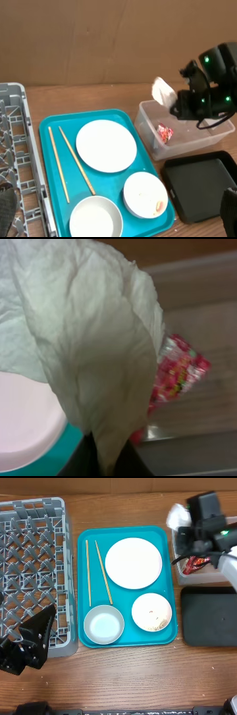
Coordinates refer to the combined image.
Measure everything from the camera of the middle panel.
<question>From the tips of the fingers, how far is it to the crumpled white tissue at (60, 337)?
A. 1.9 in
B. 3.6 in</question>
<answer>A</answer>
